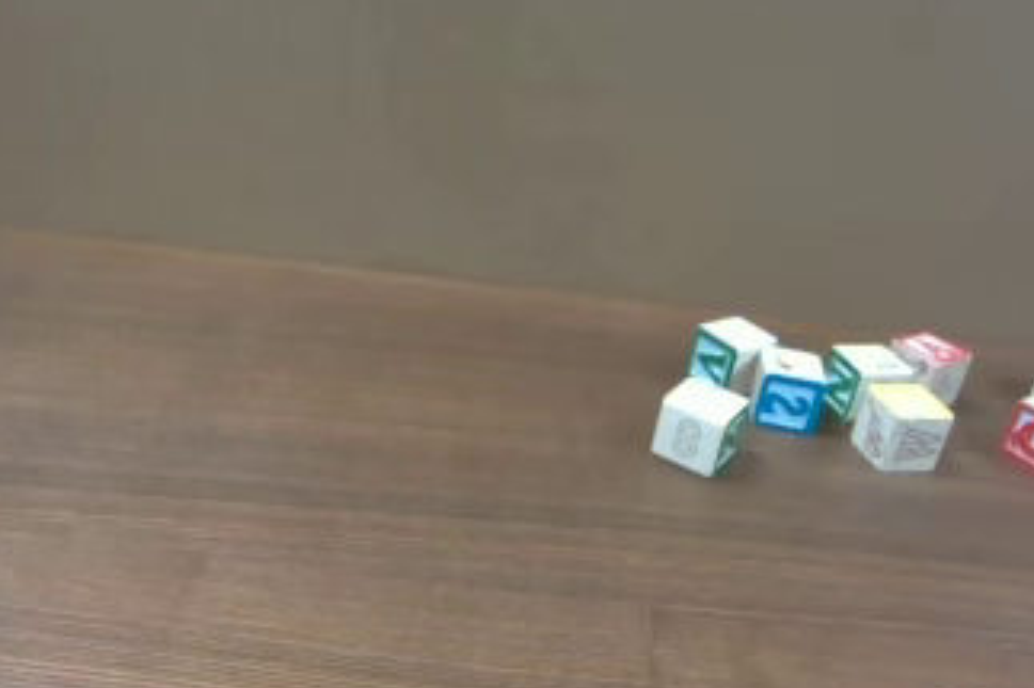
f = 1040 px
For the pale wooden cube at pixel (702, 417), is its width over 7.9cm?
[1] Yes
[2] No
[2] No
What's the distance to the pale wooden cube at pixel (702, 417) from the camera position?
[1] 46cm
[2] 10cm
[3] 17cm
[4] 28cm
[1] 46cm
